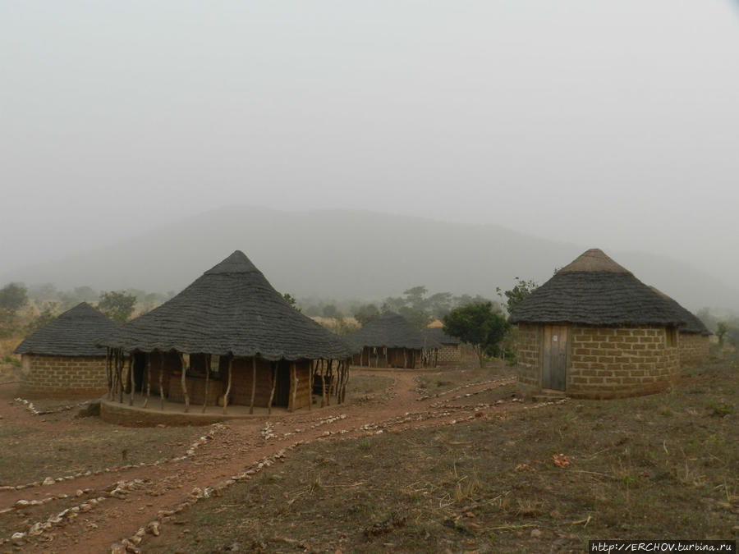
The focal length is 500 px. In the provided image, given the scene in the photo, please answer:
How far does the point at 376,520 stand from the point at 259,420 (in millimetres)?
9034

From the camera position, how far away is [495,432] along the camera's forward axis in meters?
11.0

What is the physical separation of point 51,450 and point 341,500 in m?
7.81

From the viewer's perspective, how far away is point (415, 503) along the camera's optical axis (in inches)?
270

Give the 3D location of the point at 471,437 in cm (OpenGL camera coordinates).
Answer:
(215, -339, -1059)

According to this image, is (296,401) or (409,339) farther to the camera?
(409,339)

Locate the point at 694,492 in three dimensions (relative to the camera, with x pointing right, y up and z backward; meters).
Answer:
(4.29, -2.85, -6.64)

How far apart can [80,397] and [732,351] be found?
50.3 m

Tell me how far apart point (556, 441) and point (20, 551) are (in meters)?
8.56

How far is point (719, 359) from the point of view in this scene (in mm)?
30469

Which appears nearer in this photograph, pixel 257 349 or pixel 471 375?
pixel 257 349

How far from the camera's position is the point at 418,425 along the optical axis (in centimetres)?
1270

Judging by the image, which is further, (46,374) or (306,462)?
(46,374)

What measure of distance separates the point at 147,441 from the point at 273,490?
18.5ft

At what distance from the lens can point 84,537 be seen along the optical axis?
21.6ft

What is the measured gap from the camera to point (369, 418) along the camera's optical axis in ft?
47.8

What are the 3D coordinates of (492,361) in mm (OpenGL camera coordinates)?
(10925, -7527, -44719)

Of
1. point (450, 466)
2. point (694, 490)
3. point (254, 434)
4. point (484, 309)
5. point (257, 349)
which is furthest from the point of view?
point (484, 309)

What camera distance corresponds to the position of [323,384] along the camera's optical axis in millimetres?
17406

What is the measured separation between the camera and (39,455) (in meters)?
10.7

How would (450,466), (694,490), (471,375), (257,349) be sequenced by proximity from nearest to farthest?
(694,490)
(450,466)
(257,349)
(471,375)

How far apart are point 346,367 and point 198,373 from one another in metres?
5.38

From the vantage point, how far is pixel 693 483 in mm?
6918
